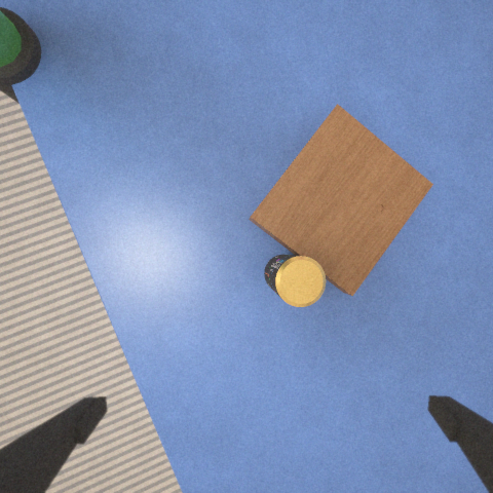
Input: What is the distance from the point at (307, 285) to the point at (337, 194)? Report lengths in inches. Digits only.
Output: 6
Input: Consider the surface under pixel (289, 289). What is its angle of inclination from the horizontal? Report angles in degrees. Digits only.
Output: 0
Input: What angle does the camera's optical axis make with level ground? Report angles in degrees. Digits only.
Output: 88
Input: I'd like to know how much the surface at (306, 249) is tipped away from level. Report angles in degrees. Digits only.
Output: 0
